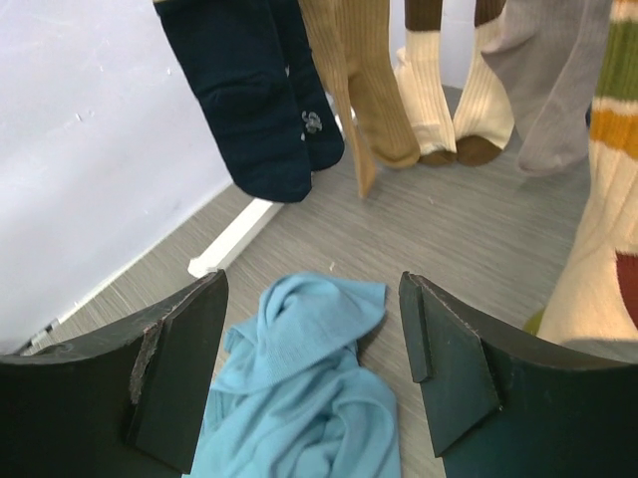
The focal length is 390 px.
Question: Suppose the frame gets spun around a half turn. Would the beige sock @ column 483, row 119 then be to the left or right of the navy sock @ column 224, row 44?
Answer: left

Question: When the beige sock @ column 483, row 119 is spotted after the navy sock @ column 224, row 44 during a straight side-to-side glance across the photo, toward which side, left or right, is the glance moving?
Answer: right

